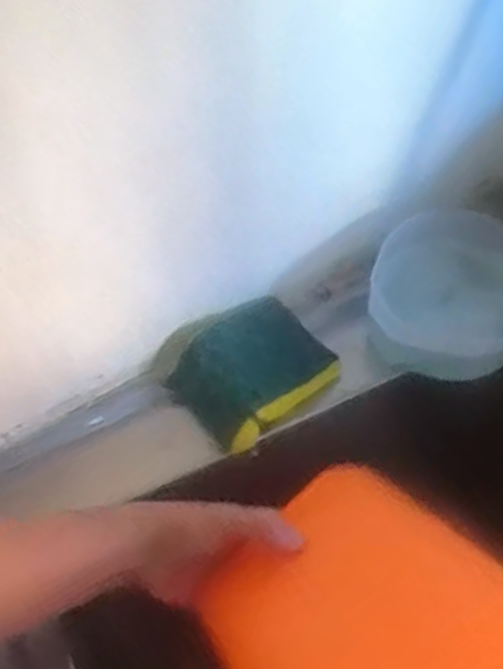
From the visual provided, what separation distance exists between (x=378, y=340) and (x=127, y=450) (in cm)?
23.9

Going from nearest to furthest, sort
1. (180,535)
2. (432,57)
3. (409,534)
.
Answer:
(409,534), (180,535), (432,57)

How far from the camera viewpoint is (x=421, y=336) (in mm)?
655

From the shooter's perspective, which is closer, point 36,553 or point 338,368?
point 36,553

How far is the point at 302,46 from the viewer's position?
1.859ft

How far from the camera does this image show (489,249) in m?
0.70

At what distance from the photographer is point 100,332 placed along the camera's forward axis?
2.092ft

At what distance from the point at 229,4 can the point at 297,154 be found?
156 mm

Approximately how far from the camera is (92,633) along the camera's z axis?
82.8 cm

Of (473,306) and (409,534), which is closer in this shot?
(409,534)

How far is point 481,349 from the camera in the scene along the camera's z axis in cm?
65.4

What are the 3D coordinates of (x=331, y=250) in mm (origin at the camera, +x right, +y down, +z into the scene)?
(71, -75, 698)

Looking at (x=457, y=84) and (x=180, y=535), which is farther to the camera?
(x=457, y=84)

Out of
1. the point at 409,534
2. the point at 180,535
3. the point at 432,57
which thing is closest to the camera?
the point at 409,534

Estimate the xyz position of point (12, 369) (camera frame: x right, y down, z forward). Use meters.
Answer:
(-0.181, 0.026, 0.620)

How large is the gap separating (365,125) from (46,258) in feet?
0.90

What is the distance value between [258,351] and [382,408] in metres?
0.12

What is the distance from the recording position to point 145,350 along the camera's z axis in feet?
2.18

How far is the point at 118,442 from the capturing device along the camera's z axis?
65.6 cm

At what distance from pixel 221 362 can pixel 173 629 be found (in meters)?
0.34

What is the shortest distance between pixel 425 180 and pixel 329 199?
0.10 metres

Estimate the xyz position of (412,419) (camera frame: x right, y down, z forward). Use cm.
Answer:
(14.2, 7.5, 69.4)

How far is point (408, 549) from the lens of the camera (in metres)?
0.48
